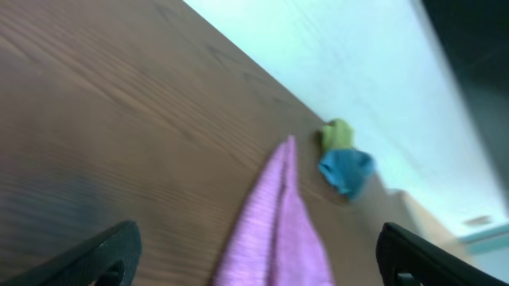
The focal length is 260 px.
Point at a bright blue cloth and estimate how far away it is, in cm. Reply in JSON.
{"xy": [347, 164], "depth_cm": 63.3}
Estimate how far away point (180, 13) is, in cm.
48.5
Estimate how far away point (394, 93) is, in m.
0.812
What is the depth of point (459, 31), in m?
0.677
